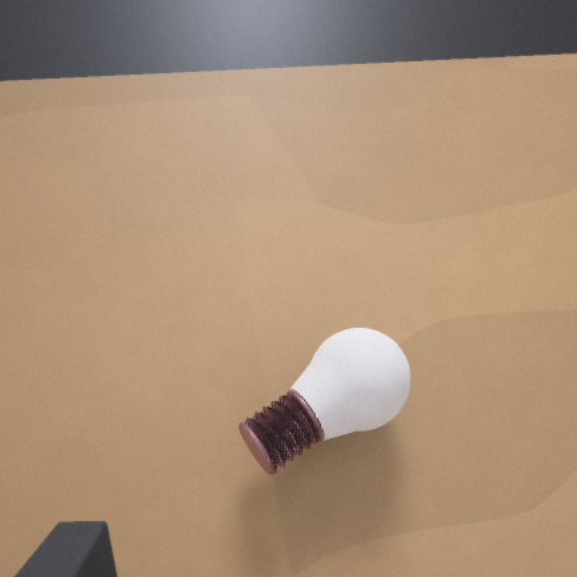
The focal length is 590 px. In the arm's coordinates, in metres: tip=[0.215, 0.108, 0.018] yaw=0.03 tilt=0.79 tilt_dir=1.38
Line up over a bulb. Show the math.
Bulb: at (332, 397)
Spot straight below the gripper: (295, 574)
Gap right in the picture ≈ 0.005 m
Gap up in the picture ≈ 0.043 m
Picture right, in the arm's axes = (cos(yaw), sin(yaw)) = (cos(0.03), sin(0.03)) = (1.000, 0.030)
Picture up, in the arm's axes = (-sin(yaw), cos(yaw)) = (-0.030, 1.000)
Move = gap right × picture right + gap up × picture up = 0.005 × (1.000, 0.030) + 0.043 × (-0.030, 1.000) = (0.004, 0.043) m
New position = tip + move = (0.215, 0.108) + (0.004, 0.043) = (0.219, 0.151) m
Distance to move = √(0.004² + 0.043²) = 0.043 m
Lined up already (within 0.02 m)? 0.043 ≥ 0.02, so no
